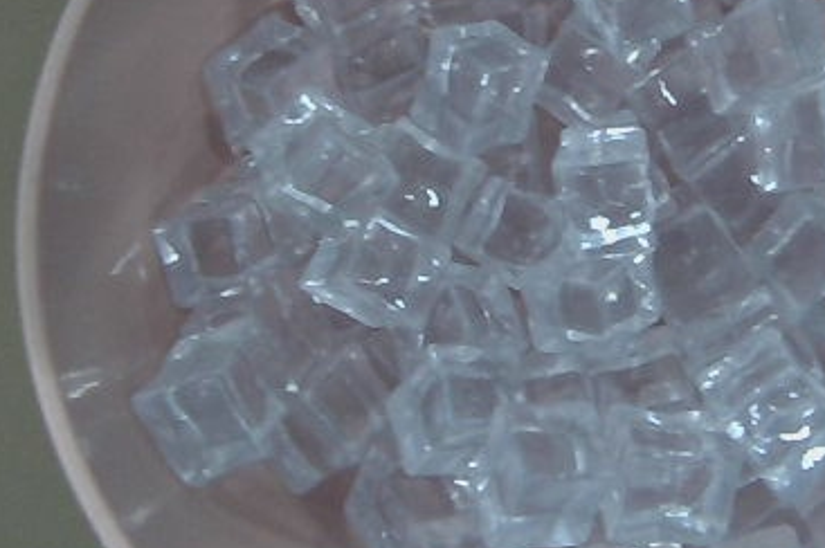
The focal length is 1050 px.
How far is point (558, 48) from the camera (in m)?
0.240
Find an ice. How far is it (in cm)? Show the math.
Position in the image: (473, 102)
Endpoints: (461, 153), (496, 23)
Span in the image = √((496 − 461)² + (153 − 23)²) = 135 px
True span ≈ 3.1 cm
Depth = focal length × true span / span in the image = 1050 × 3.1 / 135 = 24.1 cm
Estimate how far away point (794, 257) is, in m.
0.224
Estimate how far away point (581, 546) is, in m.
0.214
